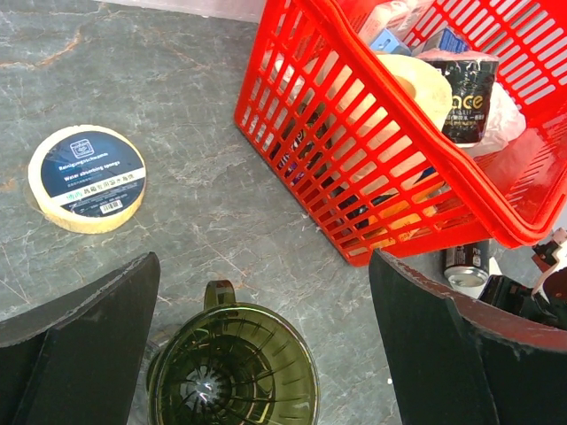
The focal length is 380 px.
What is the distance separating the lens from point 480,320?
83 mm

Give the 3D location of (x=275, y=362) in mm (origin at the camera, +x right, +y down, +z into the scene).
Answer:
(-6, 105, 266)

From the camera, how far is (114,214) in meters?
0.364

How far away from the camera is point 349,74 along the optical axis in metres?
0.325

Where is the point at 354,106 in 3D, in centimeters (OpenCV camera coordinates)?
(6.2, -9.2, 33.5)

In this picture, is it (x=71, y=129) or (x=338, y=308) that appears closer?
(x=71, y=129)

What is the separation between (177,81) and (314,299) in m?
0.332

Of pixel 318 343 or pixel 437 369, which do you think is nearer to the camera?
pixel 437 369

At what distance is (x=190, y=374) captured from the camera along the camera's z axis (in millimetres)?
280

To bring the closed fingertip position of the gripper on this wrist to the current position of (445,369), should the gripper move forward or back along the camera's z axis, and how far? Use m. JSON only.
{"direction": "back", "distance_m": 0.060}

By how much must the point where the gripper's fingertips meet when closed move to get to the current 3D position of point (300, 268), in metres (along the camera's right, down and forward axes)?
(0.028, 0.050, 0.320)

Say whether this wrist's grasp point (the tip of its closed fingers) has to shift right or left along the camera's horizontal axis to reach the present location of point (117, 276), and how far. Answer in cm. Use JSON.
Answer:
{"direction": "left", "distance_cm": 4.2}

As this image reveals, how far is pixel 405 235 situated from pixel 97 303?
34.6 cm

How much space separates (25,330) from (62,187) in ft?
1.056

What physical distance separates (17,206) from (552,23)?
71.4 centimetres

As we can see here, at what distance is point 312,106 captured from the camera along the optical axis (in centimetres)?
37.7

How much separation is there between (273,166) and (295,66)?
0.513 ft

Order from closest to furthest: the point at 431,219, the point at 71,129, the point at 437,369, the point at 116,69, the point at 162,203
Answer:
the point at 437,369
the point at 431,219
the point at 71,129
the point at 162,203
the point at 116,69

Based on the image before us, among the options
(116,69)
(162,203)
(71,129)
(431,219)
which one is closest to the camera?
(431,219)

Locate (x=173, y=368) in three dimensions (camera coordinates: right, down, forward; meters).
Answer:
(-0.069, 0.097, 0.234)

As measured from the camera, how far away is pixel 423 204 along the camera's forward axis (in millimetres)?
342

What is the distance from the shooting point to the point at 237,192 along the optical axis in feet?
1.556

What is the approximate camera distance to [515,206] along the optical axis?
343 mm

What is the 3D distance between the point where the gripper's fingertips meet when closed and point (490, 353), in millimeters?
90

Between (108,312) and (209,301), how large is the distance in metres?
0.165

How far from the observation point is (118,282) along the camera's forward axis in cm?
10.6

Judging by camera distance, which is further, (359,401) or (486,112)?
(486,112)
